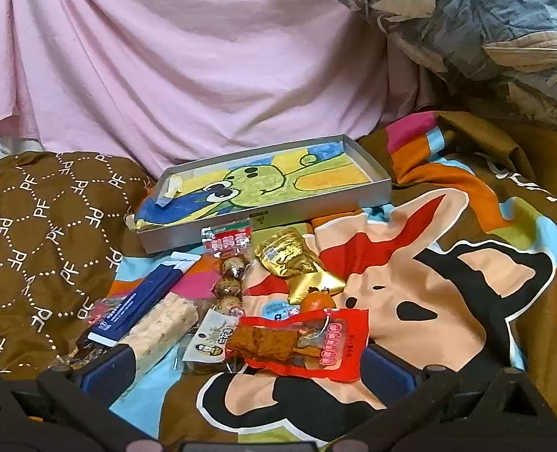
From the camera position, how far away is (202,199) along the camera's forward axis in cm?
57.3

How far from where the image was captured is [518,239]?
284 millimetres

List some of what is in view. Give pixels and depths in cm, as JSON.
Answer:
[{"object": "gold packet", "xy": [290, 256], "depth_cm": 40.3}, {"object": "pink sheet", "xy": [169, 62], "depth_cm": 61.0}]

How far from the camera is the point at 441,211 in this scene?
1.188 feet

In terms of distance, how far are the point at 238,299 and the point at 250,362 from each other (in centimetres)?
9.8

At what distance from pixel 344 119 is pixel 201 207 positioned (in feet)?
1.08

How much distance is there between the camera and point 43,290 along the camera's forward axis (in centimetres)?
35.4

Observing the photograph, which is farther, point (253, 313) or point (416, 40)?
point (416, 40)

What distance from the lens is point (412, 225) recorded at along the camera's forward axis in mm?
394

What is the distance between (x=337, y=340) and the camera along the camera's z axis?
28.9cm

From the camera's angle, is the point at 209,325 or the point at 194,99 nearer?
the point at 209,325

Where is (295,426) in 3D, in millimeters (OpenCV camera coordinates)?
(14, 135, 210)

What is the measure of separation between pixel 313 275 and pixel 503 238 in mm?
205

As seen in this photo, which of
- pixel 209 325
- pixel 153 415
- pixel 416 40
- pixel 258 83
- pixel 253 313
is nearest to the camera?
pixel 153 415

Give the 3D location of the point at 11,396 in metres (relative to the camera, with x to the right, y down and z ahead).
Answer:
(-0.059, 0.037, 0.054)

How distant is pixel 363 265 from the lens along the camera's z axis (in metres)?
0.38

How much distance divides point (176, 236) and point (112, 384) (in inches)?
14.28

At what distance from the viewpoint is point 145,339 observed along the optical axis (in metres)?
0.31
